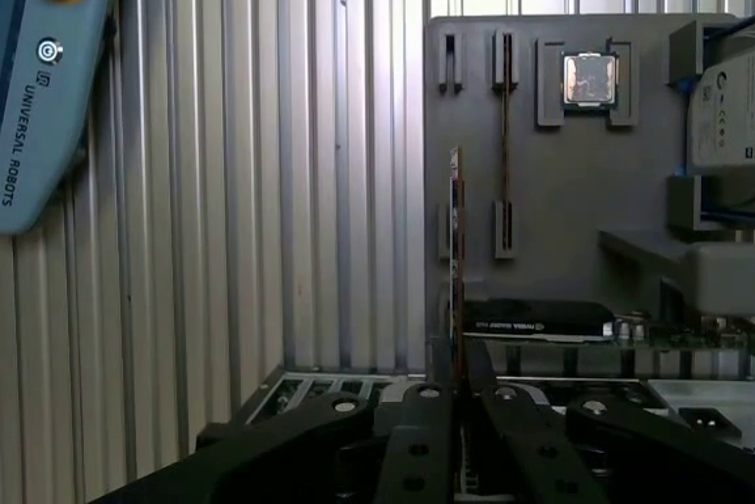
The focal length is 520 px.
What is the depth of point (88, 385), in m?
0.372
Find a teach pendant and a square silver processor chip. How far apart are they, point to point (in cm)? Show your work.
Teach pendant: pixel (47, 59), depth ≈ 32.1 cm
Square silver processor chip: pixel (590, 79), depth ≈ 32.7 cm
Difference across the image ≈ 34.2 cm
Depth difference = 32.7 − 32.1 = 0.6 cm
Distance = √(difference across the image² + depth difference²) = √(34.2² + 0.6²) = 34.2 cm
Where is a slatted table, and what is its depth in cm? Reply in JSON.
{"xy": [263, 139], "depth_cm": 35.6}
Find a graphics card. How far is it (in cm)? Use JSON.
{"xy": [543, 322], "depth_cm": 27.7}
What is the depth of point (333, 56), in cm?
35.2
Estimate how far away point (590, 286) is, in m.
0.345
